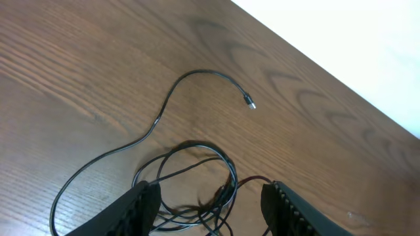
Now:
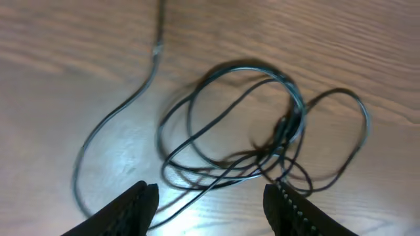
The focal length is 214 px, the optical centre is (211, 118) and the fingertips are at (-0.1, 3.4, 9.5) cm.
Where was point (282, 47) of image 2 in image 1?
[230, 141]
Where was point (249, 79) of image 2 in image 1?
[205, 154]
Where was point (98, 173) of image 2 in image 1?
[80, 193]
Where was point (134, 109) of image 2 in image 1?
[127, 153]
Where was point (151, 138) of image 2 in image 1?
[130, 177]
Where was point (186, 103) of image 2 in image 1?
[161, 158]
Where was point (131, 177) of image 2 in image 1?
[103, 203]
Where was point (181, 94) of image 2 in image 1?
[160, 152]
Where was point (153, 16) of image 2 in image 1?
[160, 102]
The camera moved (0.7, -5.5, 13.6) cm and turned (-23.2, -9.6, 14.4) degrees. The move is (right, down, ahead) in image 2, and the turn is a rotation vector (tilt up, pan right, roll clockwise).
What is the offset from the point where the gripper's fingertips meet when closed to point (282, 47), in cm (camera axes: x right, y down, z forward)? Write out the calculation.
In image 1: (230, 141)
Lens distortion: small, but there's too little parallax to triangulate reliably
Depth ≈ 26.6 cm
Right of the camera = (x − centre x) × depth ÷ focal length = (282 − 211) × 26.6 ÷ 214 = 8.8 cm
Down from the camera = (y − centre y) × depth ÷ focal length = (47 − 118) × 26.6 ÷ 214 = -8.8 cm
From the fingertips = (right, down, depth) − fingertips = (8.8, -8.8, 26.6) − (-0.1, 3.4, 9.5) = (8.9, -12.2, 17.1) cm
Between the fingers? no
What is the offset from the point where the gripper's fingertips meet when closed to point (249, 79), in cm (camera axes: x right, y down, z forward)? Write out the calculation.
In image 1: (205, 154)
Lens distortion: small, but there's too little parallax to triangulate reliably
Depth ≈ 26.8 cm
Right of the camera = (x − centre x) × depth ÷ focal length = (249 − 211) × 26.8 ÷ 214 = 4.8 cm
Down from the camera = (y − centre y) × depth ÷ focal length = (79 − 118) × 26.8 ÷ 214 = -4.9 cm
From the fingertips = (right, down, depth) − fingertips = (4.8, -4.9, 26.8) − (-0.1, 3.4, 9.5) = (4.9, -8.3, 17.3) cm
Between the fingers? no
